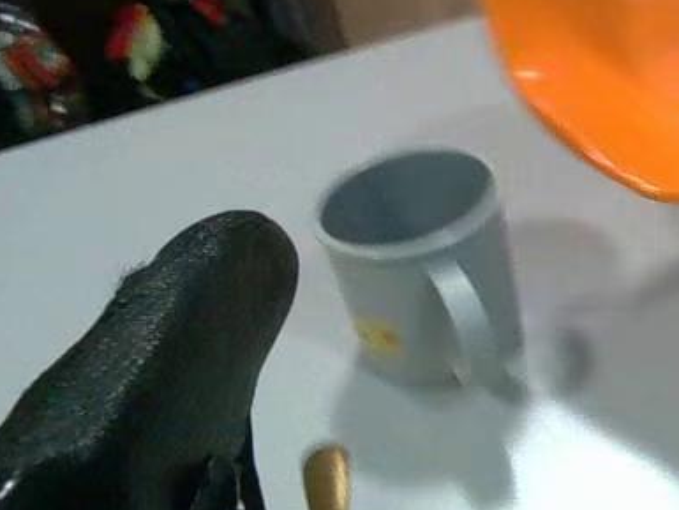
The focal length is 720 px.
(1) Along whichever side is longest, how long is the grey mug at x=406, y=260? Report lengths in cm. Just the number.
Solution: 10.5
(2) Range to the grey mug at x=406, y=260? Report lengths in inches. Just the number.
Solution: 10.6
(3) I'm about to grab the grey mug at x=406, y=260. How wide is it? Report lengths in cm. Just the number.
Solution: 7.1
